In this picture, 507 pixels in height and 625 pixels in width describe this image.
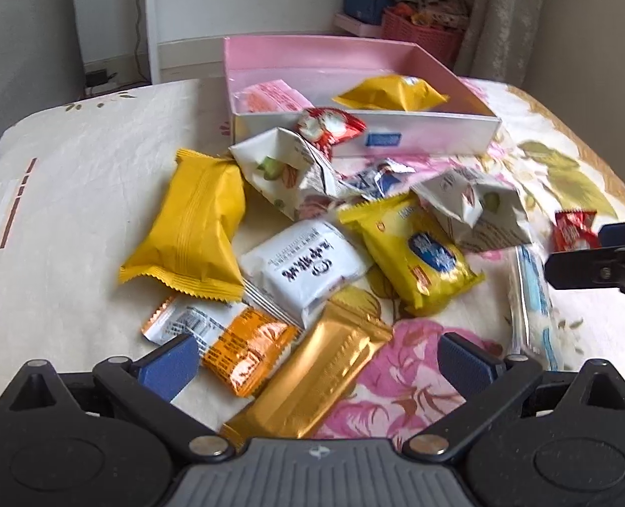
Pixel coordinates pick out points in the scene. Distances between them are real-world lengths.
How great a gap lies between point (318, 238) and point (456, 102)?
0.26 m

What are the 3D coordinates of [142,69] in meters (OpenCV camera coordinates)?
(-0.521, -0.558, 0.957)

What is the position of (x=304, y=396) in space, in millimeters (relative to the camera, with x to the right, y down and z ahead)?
(-4, 69, 171)

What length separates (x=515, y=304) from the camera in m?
0.20

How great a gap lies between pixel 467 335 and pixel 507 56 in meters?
0.94

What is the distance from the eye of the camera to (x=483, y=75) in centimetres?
83.7

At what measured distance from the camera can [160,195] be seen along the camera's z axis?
10.01 inches

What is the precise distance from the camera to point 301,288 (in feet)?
0.67

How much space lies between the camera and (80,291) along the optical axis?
0.646 feet

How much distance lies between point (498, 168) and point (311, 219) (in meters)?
0.22

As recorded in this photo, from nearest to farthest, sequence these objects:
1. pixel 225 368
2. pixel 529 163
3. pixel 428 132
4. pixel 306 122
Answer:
pixel 225 368 < pixel 306 122 < pixel 428 132 < pixel 529 163

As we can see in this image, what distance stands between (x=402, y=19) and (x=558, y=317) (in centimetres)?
96.0

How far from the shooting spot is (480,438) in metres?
0.06

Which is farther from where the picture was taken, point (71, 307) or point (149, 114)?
point (149, 114)

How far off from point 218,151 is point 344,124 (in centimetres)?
10.6

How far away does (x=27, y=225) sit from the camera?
0.22 m

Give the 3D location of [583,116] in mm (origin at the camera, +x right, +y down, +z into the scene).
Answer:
(743, -377, 778)

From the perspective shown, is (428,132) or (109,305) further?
(428,132)

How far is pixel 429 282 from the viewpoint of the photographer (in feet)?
0.69

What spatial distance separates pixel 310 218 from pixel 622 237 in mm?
214

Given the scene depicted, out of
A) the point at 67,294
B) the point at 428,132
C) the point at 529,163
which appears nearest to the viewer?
the point at 67,294

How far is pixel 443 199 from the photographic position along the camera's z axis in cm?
21.5

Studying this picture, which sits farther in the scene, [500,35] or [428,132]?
[500,35]
